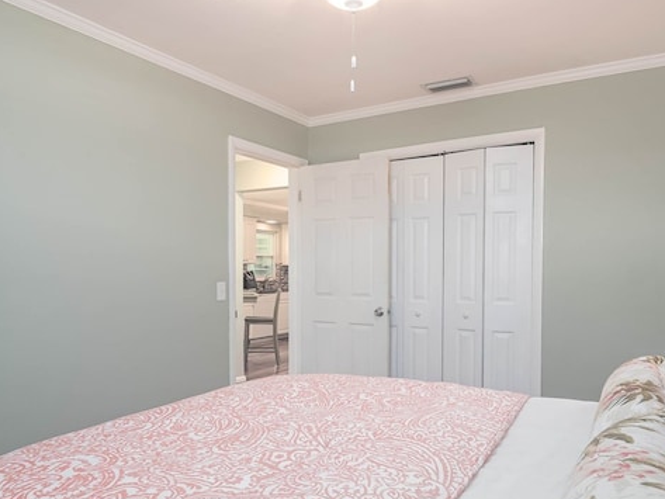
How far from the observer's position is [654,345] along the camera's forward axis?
2.81 m

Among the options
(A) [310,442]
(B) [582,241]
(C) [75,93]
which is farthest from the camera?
(B) [582,241]

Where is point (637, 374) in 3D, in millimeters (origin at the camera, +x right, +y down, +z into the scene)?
(934, 383, 1426)

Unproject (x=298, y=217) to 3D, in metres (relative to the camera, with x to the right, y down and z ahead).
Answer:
(-0.28, -0.27, 4.05)

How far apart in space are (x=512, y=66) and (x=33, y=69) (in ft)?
8.64

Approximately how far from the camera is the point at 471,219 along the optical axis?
347 centimetres

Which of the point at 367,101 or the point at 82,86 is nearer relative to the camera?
the point at 82,86

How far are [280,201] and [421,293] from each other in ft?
16.7

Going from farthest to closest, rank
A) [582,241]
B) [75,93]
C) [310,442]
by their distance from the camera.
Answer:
1. [582,241]
2. [75,93]
3. [310,442]

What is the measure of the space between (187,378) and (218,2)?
2.13m

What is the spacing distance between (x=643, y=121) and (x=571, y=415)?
2114mm

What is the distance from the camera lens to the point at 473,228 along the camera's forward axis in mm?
3461

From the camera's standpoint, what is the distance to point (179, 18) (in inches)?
98.8

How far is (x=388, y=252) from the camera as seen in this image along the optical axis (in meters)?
3.68

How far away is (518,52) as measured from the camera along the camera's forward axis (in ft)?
9.29

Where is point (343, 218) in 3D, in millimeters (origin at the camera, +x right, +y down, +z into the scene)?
(93, -241, 3817)

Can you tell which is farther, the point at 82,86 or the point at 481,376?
the point at 481,376

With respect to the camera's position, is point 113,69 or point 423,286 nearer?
point 113,69

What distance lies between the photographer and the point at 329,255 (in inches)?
153

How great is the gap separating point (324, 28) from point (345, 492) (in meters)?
2.29

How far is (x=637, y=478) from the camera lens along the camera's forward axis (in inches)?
29.7

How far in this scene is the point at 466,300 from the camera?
3471 mm

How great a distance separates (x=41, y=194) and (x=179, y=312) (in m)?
1.01
